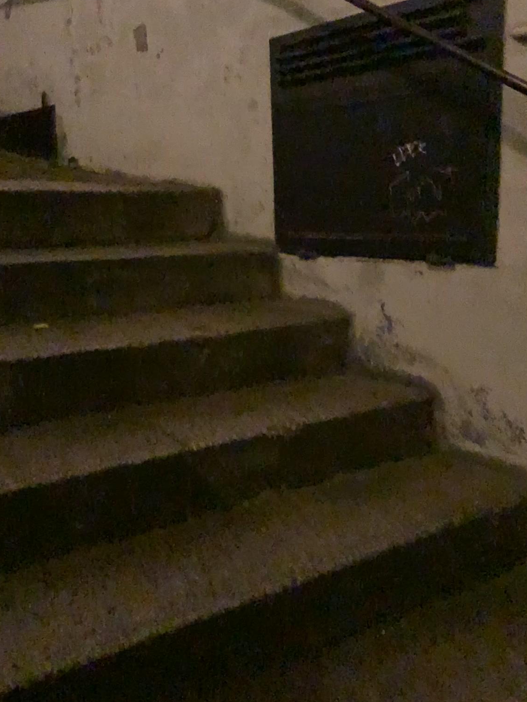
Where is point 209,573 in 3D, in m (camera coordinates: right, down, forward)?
(-0.10, 0.39, 1.31)

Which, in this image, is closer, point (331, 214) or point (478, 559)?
point (478, 559)

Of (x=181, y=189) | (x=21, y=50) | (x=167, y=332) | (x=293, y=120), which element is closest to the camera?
(x=167, y=332)

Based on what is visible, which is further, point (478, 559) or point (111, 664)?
point (478, 559)

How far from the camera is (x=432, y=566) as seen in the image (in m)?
1.55

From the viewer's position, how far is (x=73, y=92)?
3147 millimetres

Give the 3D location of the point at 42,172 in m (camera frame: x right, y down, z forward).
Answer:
(-0.80, -0.64, 2.66)

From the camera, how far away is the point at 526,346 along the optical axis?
65.2 inches

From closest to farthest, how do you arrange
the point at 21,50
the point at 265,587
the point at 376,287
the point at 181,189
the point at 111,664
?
the point at 111,664 < the point at 265,587 < the point at 376,287 < the point at 181,189 < the point at 21,50

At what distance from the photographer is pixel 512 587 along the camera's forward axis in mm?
1583

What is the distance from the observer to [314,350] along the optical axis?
81.6 inches

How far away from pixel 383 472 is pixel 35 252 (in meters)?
1.07

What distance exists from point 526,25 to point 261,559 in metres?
1.22

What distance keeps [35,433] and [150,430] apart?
0.24 meters

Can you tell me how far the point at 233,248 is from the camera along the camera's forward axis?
222 centimetres

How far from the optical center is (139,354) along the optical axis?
1767 mm

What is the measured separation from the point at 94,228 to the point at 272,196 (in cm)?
54

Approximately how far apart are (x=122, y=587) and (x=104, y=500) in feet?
0.70

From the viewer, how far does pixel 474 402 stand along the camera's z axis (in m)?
1.80

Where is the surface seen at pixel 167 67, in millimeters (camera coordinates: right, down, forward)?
(-336, -993, 2582)

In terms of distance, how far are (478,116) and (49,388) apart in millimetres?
1137

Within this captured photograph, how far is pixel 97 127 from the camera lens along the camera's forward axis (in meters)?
3.02

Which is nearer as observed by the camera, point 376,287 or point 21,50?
point 376,287
